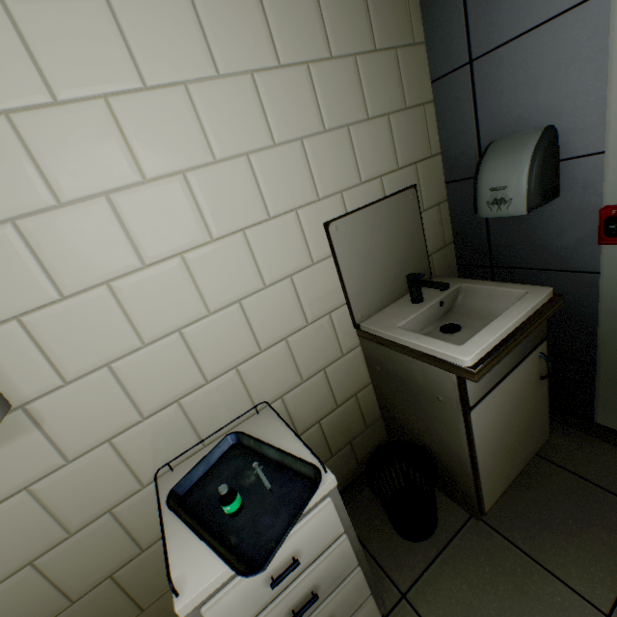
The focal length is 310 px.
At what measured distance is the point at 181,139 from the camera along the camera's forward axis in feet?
3.42

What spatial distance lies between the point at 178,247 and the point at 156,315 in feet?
0.84

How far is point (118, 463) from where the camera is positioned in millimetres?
1118

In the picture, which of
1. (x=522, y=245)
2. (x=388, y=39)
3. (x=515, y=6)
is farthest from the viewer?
(x=522, y=245)

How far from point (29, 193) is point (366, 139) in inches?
50.0

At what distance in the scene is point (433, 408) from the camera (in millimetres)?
1334

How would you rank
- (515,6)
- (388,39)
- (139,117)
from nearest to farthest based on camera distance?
(139,117) → (515,6) → (388,39)

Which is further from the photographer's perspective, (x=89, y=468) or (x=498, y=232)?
(x=498, y=232)

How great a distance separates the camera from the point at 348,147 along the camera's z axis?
138cm

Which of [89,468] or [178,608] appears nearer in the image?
[178,608]

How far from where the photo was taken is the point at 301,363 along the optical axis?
1.45 metres

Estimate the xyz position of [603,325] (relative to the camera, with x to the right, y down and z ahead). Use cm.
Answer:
(134, 8, 140)

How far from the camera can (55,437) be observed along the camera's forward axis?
101cm

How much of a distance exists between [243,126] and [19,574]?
1713mm

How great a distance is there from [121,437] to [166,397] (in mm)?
193

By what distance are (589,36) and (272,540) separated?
189 centimetres

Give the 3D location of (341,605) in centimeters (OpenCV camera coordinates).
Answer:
(11, 103, 107)

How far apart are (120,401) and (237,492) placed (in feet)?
1.72

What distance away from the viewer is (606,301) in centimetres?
135

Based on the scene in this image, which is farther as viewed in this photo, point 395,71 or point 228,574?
point 395,71

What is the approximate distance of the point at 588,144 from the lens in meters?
1.17

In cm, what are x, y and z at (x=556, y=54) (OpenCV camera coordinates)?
(91, -94, 114)

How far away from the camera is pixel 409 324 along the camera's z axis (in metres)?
1.43
